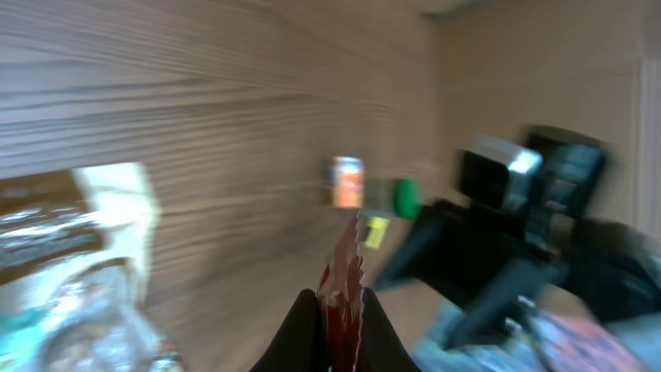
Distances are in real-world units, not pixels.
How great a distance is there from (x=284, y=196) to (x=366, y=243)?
0.687ft

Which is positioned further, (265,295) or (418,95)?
(418,95)

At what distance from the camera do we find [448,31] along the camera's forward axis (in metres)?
0.873

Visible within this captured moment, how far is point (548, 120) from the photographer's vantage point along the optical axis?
774 millimetres

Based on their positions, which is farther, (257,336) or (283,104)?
(283,104)

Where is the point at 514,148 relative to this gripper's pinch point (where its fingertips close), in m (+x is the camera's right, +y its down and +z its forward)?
(0.119, -0.059, 0.120)

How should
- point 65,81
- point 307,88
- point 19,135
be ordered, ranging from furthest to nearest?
point 307,88
point 65,81
point 19,135

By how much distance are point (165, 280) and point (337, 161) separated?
0.276 meters

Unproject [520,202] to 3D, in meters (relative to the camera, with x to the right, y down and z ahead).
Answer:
(0.125, 0.010, 0.221)

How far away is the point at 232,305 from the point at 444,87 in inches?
30.74

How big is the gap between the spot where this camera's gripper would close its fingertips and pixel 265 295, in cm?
32.0

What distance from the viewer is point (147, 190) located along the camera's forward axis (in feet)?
0.922

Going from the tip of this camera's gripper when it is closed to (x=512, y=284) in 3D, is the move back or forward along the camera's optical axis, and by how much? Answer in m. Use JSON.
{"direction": "forward", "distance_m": 0.106}

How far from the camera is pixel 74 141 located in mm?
242

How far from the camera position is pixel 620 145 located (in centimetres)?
70.9

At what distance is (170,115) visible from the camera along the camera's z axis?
0.992ft

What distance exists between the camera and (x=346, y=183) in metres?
0.492

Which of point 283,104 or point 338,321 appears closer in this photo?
point 338,321

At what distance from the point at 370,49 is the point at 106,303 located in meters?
0.560

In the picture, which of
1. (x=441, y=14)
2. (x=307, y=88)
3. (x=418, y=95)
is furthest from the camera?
(x=441, y=14)

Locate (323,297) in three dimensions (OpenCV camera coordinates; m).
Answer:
(-0.002, 0.028, 0.084)

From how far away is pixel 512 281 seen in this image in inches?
7.98

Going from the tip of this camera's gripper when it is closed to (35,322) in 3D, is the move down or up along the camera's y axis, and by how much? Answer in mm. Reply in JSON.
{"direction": "down", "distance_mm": 40}

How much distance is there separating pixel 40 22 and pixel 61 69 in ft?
0.103

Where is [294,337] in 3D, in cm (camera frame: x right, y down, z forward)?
(-0.7, 3.0, 6.6)

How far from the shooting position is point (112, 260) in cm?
23.4

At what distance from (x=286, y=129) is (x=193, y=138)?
134 millimetres
